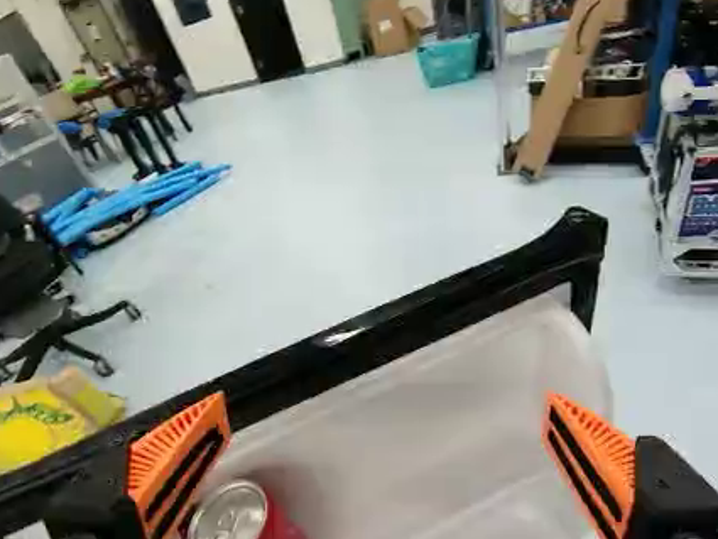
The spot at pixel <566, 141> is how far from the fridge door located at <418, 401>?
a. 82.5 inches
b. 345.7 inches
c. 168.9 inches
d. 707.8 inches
a. 82.5 inches
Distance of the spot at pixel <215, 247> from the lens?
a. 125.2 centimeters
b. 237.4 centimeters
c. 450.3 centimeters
b. 237.4 centimeters
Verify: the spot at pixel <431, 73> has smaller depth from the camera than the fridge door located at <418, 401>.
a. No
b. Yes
a. No
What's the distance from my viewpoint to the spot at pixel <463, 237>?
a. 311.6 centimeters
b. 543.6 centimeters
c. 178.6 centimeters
c. 178.6 centimeters
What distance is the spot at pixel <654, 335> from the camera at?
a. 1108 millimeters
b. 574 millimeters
a. 1108 millimeters
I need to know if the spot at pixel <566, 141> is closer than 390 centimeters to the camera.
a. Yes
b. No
a. Yes
